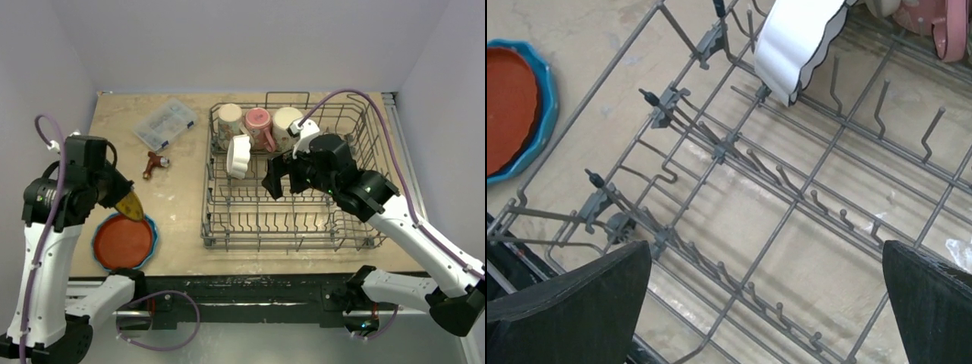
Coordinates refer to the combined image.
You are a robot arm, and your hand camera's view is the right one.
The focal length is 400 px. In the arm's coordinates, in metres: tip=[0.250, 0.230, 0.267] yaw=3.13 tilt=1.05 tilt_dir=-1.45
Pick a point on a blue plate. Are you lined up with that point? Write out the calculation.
Blue plate: at (550, 108)
Spot straight below the gripper: (823, 261)
Error right in the image ≈ -0.312 m
Error up in the image ≈ 0.176 m
Image right, in the arm's axes = (cos(yaw), sin(yaw)) = (cos(3.13), sin(3.13)) = (-1.000, 0.012)
Image up, in the arm's axes = (-sin(yaw), cos(yaw)) = (-0.012, -1.000)
Move = error right × image right + error up × image up = -0.312 × (-1.000, 0.012) + 0.176 × (-0.012, -1.000) = (0.310, -0.180) m
New position = tip + move = (0.250, 0.230) + (0.310, -0.180) = (0.560, 0.050) m
Distance to move = √(0.310² + (-0.180)²) = 0.358 m
Lined up (within 0.02 m)? 0.358 ≥ 0.02, so no
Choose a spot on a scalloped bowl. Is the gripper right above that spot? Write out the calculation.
Scalloped bowl: at (804, 16)
Spot straight below the gripper: (823, 261)
Error right in the image ≈ 0.008 m (measured in the arm's xy plane; from this camera angle, the point appears left of the landing spot)
Error up in the image ≈ 0.165 m
Image right, in the arm's axes = (cos(yaw), sin(yaw)) = (cos(3.13), sin(3.13)) = (-1.000, 0.012)
Image up, in the arm's axes = (-sin(yaw), cos(yaw)) = (-0.012, -1.000)
Move = error right × image right + error up × image up = 0.008 × (-1.000, 0.012) + 0.165 × (-0.012, -1.000) = (-0.010, -0.165) m
New position = tip + move = (0.250, 0.230) + (-0.010, -0.165) = (0.240, 0.065) m
Distance to move = √((-0.010)² + (-0.165)²) = 0.165 m
Lined up (within 0.02 m)? 0.165 ≥ 0.02, so no
